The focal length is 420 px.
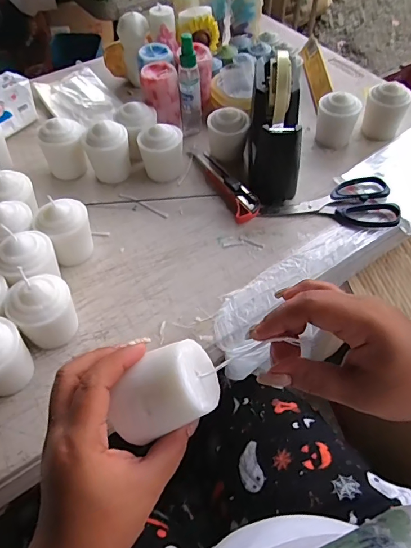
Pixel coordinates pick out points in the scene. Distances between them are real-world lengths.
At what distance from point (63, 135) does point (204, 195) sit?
0.628ft

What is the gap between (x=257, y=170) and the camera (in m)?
0.495

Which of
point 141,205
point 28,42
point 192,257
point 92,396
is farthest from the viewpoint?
point 28,42

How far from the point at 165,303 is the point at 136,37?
44.8cm

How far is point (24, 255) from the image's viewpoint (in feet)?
1.299

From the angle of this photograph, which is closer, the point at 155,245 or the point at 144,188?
the point at 155,245

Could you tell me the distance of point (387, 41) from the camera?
2334 mm

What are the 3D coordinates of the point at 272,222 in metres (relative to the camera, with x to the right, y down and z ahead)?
(0.083, -0.064, 0.514)

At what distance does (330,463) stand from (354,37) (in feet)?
8.521

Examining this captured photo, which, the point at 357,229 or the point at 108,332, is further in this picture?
the point at 357,229

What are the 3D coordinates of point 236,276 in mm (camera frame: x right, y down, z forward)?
(34, 3, 462)

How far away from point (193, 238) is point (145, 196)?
0.325 ft

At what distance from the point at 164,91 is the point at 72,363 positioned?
1.387 ft

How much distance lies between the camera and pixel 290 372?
9.75 inches

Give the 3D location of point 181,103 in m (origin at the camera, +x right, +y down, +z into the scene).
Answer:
(-0.034, -0.245, 0.595)

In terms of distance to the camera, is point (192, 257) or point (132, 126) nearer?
point (192, 257)

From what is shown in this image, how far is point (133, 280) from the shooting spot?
462 millimetres

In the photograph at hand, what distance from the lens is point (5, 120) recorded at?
0.608 m

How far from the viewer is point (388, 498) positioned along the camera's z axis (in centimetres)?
42.8

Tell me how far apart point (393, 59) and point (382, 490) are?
2.441 meters

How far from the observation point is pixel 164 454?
259 mm

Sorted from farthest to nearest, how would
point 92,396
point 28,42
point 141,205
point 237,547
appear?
point 28,42
point 141,205
point 237,547
point 92,396

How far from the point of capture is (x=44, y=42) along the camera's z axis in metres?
1.325
